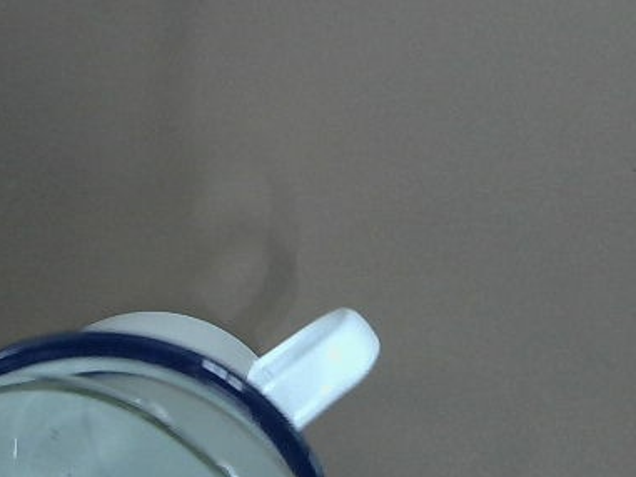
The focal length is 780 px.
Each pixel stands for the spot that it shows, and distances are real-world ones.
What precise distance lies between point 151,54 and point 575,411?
0.195m

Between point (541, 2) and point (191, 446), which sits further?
point (541, 2)

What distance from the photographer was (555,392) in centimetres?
27.9

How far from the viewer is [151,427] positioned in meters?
0.177

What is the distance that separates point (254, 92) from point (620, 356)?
0.523 ft

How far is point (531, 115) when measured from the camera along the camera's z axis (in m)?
0.276

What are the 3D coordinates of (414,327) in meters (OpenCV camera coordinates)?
(0.034, 0.031, 0.275)

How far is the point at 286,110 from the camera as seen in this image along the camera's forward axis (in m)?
0.270

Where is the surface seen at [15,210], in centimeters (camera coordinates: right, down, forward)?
(-10.4, -1.0, 26.5)

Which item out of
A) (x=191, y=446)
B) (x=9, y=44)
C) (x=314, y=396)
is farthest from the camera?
(x=9, y=44)

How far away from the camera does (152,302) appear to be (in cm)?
26.9

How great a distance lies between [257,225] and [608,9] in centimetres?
14.5

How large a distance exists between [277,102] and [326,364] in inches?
4.15

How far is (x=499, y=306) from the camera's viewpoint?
27.7 cm

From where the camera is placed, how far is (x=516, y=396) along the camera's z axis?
0.913 ft

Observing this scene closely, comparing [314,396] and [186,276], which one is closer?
[314,396]

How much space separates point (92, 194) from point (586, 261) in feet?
0.574

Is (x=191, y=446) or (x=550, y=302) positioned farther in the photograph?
(x=550, y=302)

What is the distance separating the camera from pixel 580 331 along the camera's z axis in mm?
279

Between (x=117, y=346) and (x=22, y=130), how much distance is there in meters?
0.121

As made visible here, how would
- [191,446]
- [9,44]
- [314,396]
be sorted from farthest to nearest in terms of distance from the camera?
[9,44] > [314,396] > [191,446]

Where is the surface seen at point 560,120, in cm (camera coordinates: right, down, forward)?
(8.5, -4.2, 27.7)

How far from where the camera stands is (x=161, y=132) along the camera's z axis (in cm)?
26.7
